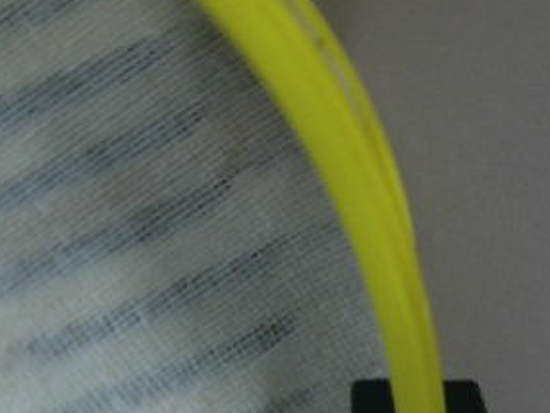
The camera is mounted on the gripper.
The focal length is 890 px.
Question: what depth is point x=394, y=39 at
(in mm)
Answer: 173 mm

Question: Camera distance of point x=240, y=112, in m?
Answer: 0.153 m

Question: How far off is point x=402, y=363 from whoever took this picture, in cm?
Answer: 12.9 cm

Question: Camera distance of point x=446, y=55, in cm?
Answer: 17.3 cm

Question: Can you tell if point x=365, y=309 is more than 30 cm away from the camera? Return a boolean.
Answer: False

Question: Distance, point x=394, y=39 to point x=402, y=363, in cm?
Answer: 7.0 cm

